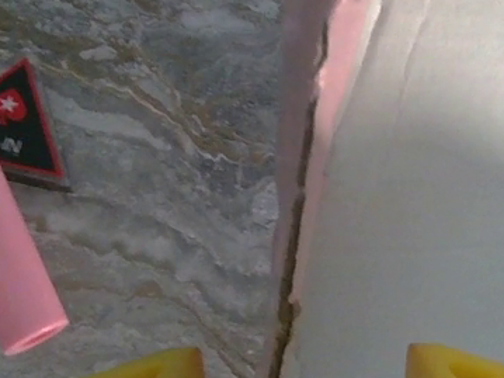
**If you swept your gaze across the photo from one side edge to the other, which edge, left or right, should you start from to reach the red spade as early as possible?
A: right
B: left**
B

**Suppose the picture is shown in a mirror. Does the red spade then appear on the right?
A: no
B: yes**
B

